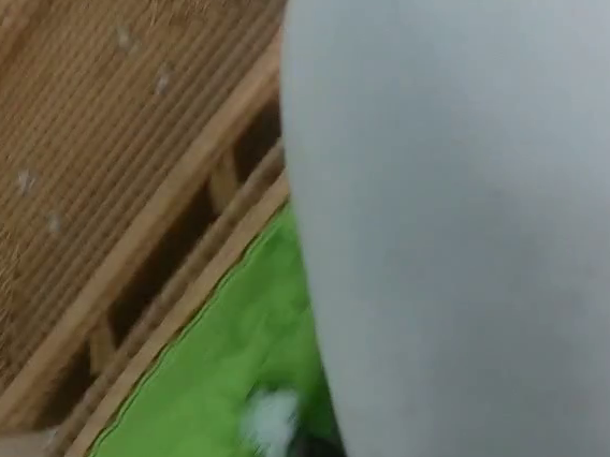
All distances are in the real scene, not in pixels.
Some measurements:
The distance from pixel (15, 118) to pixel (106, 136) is 5 cm.
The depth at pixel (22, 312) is 42 cm.
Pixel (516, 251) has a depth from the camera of 8 cm.
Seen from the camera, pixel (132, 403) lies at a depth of 30 cm.
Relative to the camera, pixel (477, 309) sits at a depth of 9 cm.
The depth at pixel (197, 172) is 31 cm.
